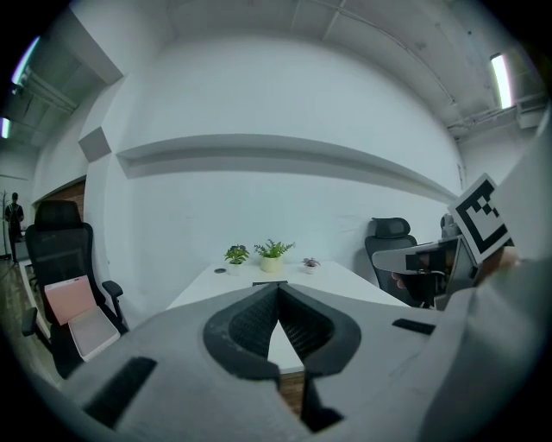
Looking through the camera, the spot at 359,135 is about 0.719 m away.
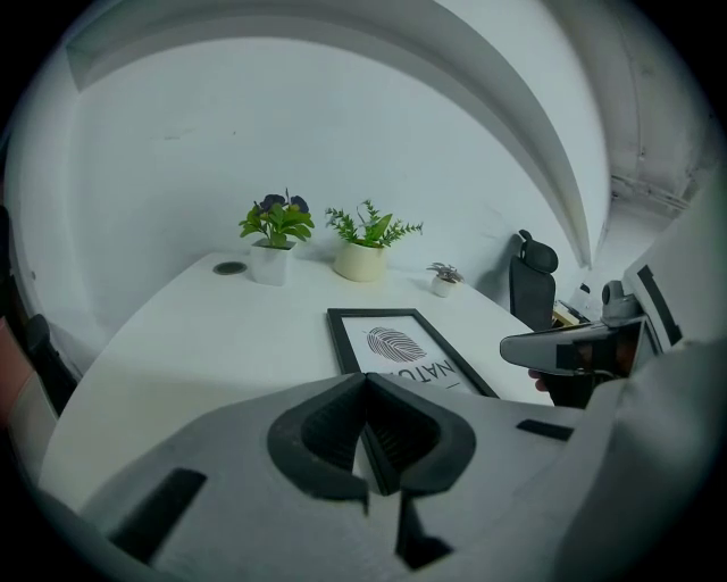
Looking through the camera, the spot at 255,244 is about 0.244 m away.
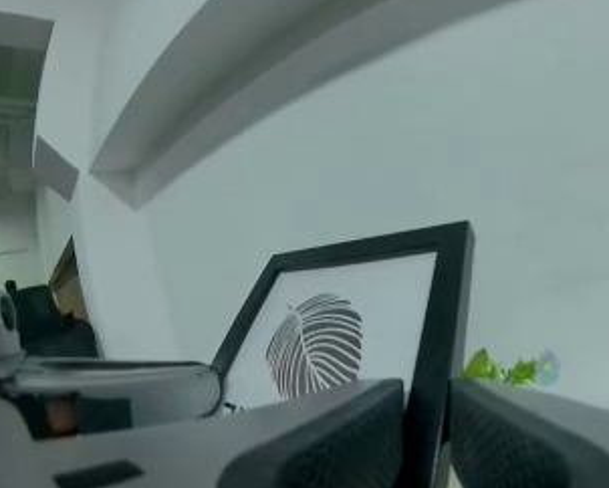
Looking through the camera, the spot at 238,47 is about 0.591 m away.
